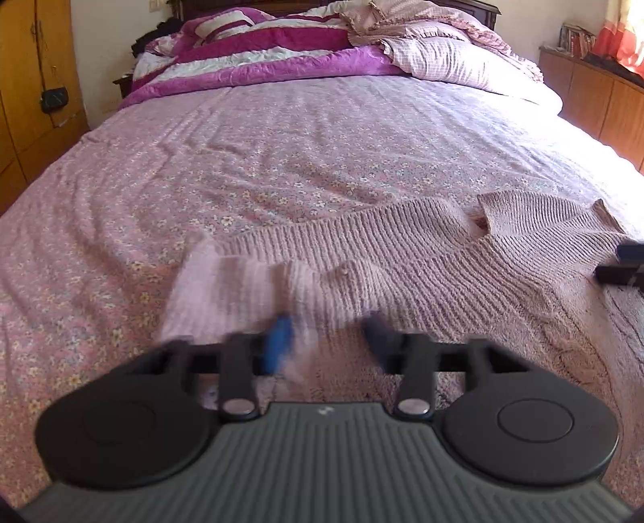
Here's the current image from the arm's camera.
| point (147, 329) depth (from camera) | 6.3 in |
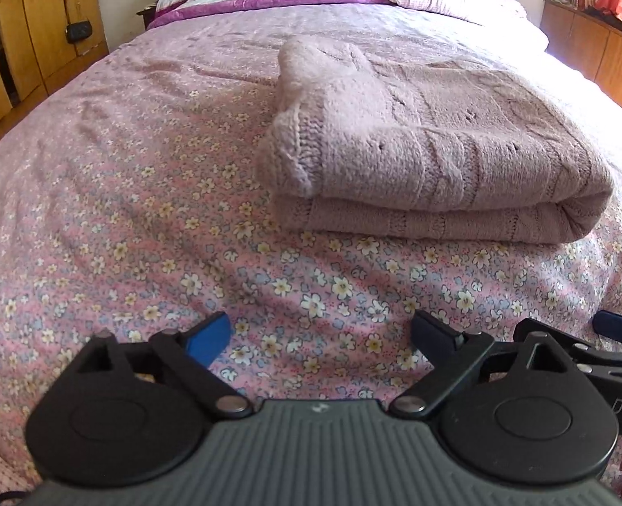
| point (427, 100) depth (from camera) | 6.3 in |
